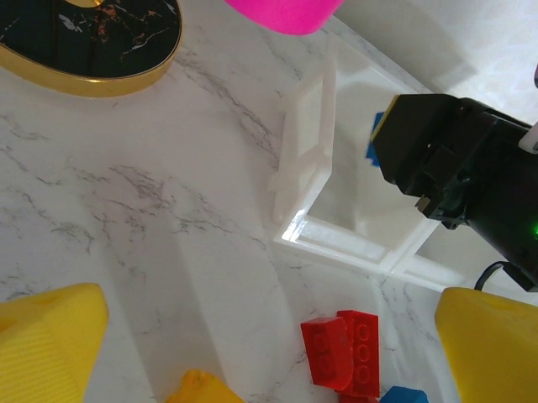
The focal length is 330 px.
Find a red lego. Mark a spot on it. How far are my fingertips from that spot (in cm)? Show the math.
Where the fingertips would meet: pixel (271, 302), depth ≈ 9.5 cm
Red lego: pixel (325, 339), depth ≈ 25.0 cm
Forward = object depth − fingertip depth = 25.0 − 9.5 = 15.5 cm
Right of the fingertips ≈ 4.3 cm
Down from the fingertips ≈ 7.7 cm
Distance = √(forward² + right² + down²) = √(15.5² + 4.3² + 7.7²) = 17.8 cm
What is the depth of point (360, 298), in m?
0.314
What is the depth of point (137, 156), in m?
0.241
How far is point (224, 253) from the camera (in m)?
0.254
